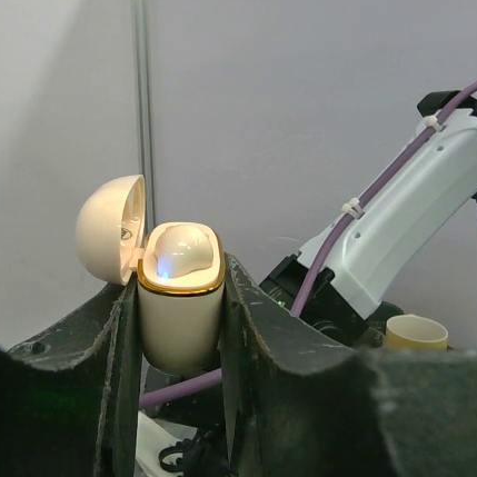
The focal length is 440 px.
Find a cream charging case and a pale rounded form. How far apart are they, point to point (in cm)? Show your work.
Cream charging case: at (178, 307), depth: about 10.2 cm
Pale rounded form: at (184, 248), depth: about 11.0 cm
Offset across the image: about 1.3 cm
Depth offset = 11.0 - 10.2 = 0.8 cm
Straight-line distance = sqrt(offset across the image^2 + depth offset^2) = sqrt(1.3^2 + 0.8^2) = 1.5 cm
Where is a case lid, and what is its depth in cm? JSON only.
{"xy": [111, 218], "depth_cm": 10.3}
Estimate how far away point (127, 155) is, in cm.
102.5
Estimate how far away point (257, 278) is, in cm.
96.1
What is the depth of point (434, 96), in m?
0.376
